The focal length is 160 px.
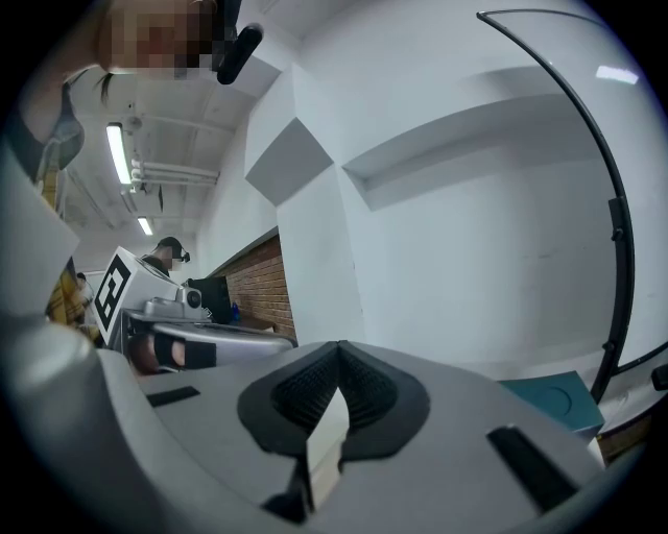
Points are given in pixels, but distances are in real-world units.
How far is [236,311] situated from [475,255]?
2002mm

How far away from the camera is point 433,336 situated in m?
0.481

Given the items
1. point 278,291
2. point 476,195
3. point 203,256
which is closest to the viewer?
point 476,195

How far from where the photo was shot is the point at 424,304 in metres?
0.498

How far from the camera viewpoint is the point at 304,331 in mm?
639

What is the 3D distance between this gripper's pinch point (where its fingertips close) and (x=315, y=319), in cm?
51.1

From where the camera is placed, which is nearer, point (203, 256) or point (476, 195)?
point (476, 195)

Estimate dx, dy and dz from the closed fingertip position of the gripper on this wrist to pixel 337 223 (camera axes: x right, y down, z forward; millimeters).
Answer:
(10, -183, 382)

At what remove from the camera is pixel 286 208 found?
0.654 metres

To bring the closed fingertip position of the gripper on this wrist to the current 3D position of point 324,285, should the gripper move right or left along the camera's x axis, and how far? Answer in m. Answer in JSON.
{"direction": "left", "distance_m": 0.037}

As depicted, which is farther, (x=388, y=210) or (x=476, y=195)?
(x=388, y=210)

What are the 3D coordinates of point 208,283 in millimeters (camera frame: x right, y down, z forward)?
(-1234, 176, 1268)

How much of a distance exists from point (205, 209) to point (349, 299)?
332.3cm

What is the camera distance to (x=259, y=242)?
1.097 m

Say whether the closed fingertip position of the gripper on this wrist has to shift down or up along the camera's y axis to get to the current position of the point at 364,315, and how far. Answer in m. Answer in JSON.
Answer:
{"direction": "down", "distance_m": 0.101}

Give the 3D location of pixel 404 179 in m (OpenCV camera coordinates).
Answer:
(0.241, -0.303, 0.497)

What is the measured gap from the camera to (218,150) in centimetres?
154.8

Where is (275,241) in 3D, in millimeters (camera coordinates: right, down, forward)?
(-443, -169, 1086)

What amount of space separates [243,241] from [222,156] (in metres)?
1.605

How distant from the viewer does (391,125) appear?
36.2 cm

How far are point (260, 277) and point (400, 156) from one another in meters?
1.330

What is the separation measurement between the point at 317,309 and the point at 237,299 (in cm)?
180.4

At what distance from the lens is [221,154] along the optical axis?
1.636m

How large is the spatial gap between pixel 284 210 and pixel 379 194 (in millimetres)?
410

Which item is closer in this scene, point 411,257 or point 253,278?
point 411,257

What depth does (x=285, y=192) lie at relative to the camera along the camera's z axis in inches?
24.68

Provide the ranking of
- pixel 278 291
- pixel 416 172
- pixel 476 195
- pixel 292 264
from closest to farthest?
pixel 476 195
pixel 416 172
pixel 292 264
pixel 278 291
